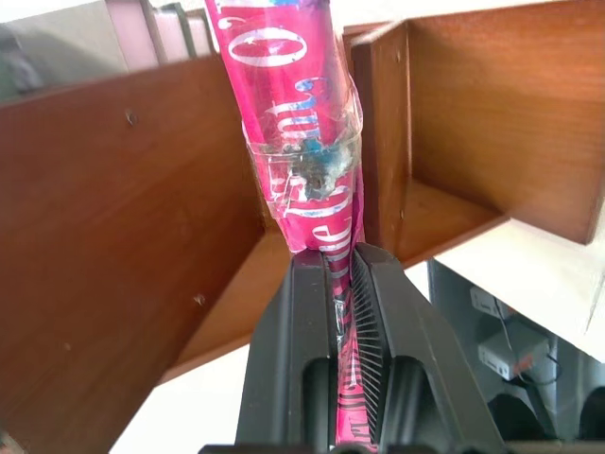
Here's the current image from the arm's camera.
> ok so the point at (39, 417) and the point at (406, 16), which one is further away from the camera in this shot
My answer is the point at (406, 16).
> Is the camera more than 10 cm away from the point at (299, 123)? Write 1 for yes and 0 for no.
0
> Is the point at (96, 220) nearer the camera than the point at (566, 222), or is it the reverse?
Looks like the point at (96, 220).
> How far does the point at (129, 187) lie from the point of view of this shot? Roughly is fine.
Looks like 19 cm.
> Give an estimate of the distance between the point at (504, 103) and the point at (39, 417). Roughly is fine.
Looks like 36 cm.
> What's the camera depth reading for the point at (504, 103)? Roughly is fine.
It's about 30 cm away.
